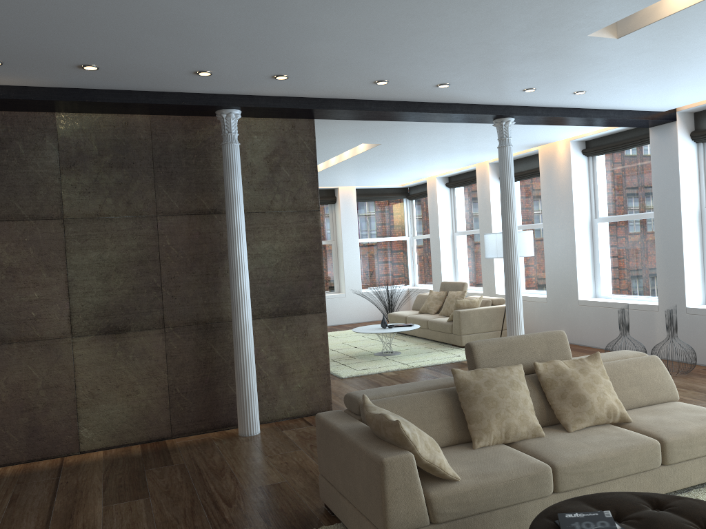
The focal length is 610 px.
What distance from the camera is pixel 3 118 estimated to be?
197 inches

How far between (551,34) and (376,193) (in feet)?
32.1

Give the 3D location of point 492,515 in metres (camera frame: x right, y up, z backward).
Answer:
(0.71, -1.29, -3.13)

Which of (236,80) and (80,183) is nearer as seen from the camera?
(236,80)

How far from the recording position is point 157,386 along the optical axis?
544cm

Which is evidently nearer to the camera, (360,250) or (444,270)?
(444,270)

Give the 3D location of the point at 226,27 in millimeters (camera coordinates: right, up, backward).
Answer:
(-775, 1451, -3745)

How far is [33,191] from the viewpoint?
5074mm

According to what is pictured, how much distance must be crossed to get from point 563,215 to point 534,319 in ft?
5.95

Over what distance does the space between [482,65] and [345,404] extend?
2882 millimetres

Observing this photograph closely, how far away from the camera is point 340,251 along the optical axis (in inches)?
531

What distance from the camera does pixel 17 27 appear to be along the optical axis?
3551 mm

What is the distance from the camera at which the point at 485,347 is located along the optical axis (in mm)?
3978

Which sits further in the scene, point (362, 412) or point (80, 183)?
point (80, 183)

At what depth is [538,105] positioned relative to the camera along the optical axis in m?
6.41

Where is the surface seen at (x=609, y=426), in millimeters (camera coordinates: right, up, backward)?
(1601, -1015, -3822)

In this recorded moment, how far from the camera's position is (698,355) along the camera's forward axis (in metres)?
7.18

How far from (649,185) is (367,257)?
6926 mm

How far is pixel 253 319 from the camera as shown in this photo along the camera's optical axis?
5764 mm

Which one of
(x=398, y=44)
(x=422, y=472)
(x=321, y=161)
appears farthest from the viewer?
(x=321, y=161)

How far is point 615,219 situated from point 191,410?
633 centimetres

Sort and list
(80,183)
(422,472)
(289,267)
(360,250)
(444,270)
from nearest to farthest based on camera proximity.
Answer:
(422,472) → (80,183) → (289,267) → (444,270) → (360,250)

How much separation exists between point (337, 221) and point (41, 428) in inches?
357
